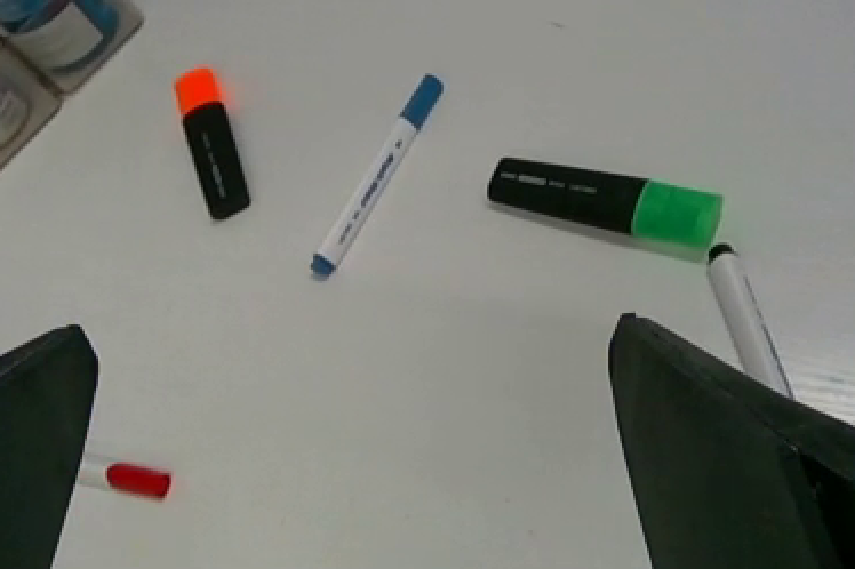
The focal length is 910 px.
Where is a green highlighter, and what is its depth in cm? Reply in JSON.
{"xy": [613, 202], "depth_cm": 39.1}
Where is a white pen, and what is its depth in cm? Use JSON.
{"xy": [334, 247], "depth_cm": 44.7}
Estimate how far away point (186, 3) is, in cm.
60.0
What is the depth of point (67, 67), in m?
0.59
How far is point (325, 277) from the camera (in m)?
0.45
